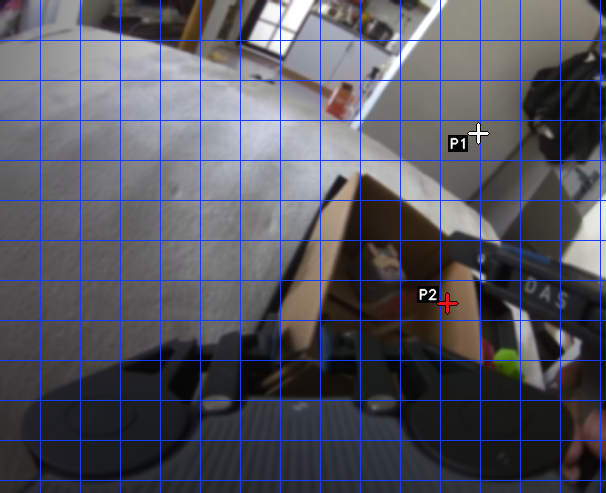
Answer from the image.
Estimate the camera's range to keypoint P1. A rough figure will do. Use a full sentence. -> Looking through the camera, keypoint P1 is about 136cm away.
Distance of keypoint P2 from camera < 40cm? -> yes
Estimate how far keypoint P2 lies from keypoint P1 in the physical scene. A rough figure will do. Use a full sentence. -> The estimated distance from keypoint P2 to keypoint P1 is 165cm.
